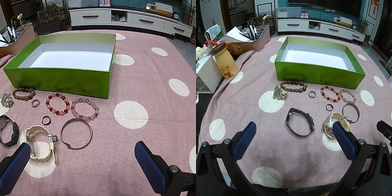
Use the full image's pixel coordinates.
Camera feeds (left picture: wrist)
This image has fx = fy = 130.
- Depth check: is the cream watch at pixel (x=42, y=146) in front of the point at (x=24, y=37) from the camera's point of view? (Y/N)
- Y
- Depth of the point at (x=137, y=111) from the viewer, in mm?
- approx. 253mm
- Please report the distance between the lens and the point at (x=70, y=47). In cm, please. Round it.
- approx. 41cm
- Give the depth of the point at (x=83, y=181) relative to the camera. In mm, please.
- approx. 164mm
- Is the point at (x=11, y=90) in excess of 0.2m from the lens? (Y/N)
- Y
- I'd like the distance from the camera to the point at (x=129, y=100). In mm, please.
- approx. 273mm
